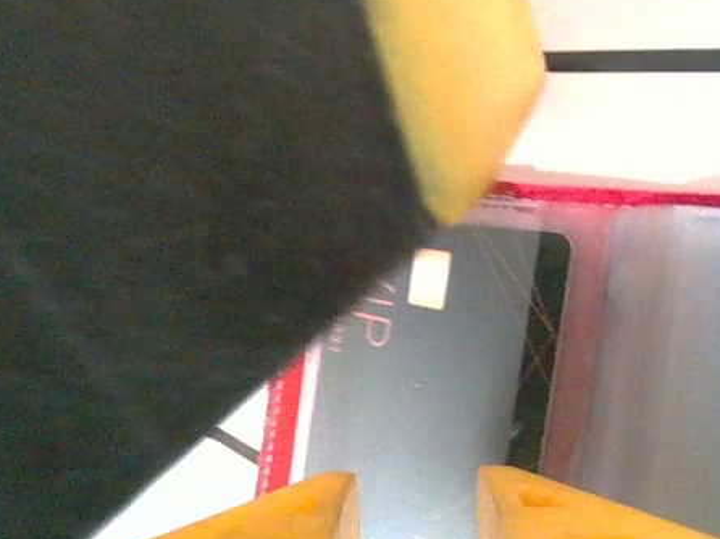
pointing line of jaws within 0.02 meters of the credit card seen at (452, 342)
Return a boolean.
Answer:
True
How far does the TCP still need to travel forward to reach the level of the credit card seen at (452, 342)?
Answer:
3.5 centimeters.
